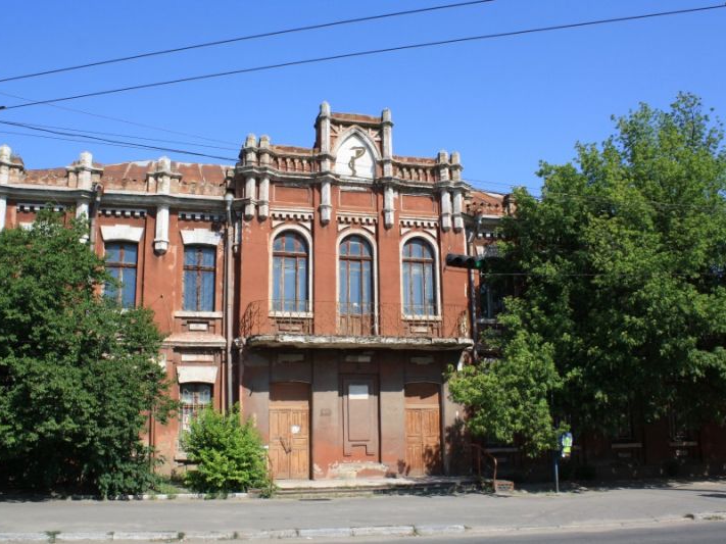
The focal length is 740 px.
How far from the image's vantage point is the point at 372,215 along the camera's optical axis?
2244cm

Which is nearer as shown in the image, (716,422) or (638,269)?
(638,269)

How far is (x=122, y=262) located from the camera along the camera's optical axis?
21050 mm

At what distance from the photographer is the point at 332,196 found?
2224cm

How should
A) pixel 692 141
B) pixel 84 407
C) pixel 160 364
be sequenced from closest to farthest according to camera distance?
pixel 84 407 < pixel 160 364 < pixel 692 141

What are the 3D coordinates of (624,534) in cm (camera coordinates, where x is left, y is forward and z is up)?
(-463, 1300, -465)

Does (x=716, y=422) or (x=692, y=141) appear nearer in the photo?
(x=716, y=422)

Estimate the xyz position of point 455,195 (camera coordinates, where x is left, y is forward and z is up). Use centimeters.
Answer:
(-291, 2303, 240)

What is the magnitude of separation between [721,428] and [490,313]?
28.2 feet

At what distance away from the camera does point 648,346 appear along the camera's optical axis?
19260 mm

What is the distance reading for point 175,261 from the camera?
21.2 metres

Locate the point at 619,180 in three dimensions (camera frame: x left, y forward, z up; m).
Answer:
(-7.25, 20.78, 2.60)

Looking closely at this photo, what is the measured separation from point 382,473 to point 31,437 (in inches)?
371

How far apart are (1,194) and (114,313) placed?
5.67 meters

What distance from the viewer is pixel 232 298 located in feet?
69.4

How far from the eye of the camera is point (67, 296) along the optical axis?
17253 millimetres

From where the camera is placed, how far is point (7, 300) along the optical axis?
15889 mm

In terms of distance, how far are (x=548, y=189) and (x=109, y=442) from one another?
13650mm

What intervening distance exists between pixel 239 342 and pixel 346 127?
24.4 ft

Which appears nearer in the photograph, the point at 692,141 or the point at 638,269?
the point at 638,269

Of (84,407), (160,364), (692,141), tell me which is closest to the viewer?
(84,407)

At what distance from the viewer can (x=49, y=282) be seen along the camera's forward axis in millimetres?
16723

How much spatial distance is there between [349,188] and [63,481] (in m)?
11.3
